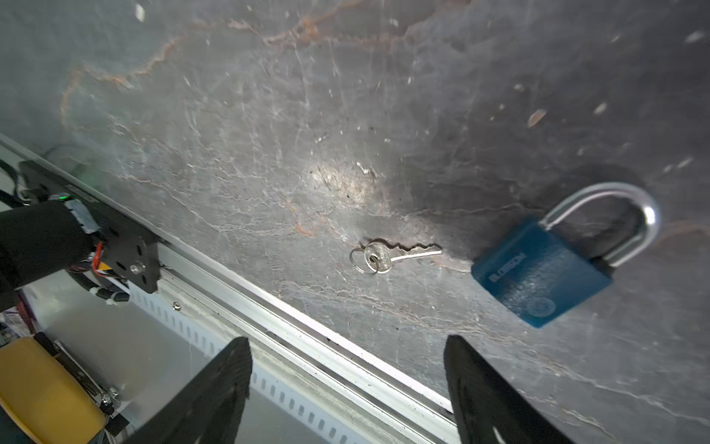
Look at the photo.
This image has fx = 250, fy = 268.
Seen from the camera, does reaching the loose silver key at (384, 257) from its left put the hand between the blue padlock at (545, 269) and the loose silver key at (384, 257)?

No.

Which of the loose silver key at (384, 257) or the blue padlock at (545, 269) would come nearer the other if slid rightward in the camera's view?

The loose silver key.

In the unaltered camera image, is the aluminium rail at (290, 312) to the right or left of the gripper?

Left.

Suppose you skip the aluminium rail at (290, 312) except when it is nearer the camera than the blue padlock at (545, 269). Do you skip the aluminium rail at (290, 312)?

Yes.

